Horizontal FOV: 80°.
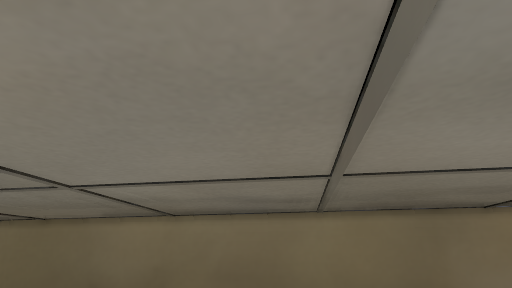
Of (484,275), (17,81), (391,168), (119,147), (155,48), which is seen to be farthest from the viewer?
(484,275)

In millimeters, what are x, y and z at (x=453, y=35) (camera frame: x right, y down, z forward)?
(141, -78, 219)

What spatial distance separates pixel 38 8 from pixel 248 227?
110.7cm

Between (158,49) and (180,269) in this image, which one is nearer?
(158,49)

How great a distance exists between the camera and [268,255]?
1.17 metres

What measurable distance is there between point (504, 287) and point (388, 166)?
0.87 meters

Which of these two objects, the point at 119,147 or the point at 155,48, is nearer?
the point at 155,48

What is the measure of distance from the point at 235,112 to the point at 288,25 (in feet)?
0.47

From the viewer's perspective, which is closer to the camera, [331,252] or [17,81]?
[17,81]

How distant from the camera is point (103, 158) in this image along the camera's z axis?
1.622 feet

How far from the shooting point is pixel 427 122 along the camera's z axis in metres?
0.37

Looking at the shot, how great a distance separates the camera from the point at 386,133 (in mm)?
401

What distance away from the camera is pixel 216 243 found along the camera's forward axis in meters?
1.21

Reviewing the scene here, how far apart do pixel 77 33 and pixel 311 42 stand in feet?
0.54

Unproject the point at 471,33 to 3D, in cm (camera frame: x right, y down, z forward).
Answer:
(15.3, -7.8, 21.7)

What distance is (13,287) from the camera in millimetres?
1265

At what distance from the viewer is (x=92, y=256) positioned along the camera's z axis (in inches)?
49.65

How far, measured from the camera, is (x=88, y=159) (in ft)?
1.64

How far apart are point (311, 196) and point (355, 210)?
0.48 meters

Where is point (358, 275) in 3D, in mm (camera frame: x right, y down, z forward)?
(370, 474, 1101)

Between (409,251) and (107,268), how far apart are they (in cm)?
117.0

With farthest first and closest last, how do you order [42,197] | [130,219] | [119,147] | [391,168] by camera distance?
[130,219] → [42,197] → [391,168] → [119,147]

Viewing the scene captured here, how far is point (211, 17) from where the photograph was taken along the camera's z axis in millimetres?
199
